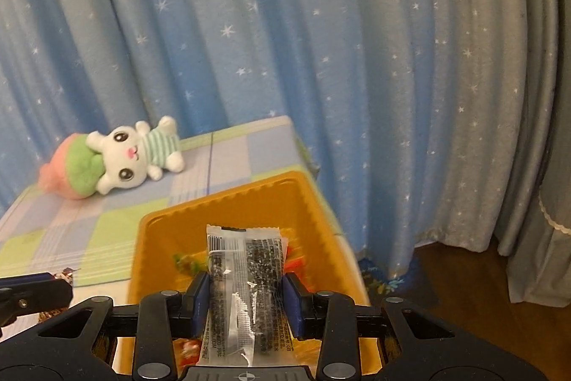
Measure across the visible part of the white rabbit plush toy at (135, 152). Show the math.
Real span ≈ 11.4 cm
Edges: (129, 126), (142, 182)
Span in the image = √((142 - 129)² + (182 - 126)²) = 57 px
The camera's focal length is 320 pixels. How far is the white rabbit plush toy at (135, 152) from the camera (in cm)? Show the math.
Depth = focal length · real span / span in the image = 320 · 11.4 / 57 = 64.0 cm
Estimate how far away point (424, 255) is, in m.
1.16
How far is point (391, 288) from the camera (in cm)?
110.8
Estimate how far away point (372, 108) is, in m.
0.80
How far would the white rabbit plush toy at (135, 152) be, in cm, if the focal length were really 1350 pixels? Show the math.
Depth = focal length · real span / span in the image = 1350 · 11.4 / 57 = 270.0 cm
